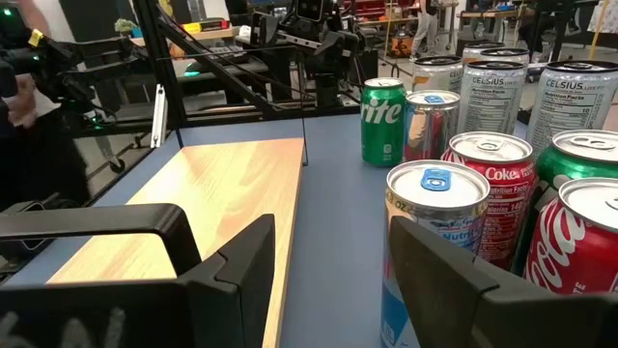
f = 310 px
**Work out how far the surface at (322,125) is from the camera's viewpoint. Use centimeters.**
62.1 centimeters.

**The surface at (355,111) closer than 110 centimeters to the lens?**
Yes.

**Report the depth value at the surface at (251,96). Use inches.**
28.5 inches.

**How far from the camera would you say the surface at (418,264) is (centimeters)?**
9.1 centimeters.

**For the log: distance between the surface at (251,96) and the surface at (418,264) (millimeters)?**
690 millimeters.

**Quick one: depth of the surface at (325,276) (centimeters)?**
27.9 centimeters.

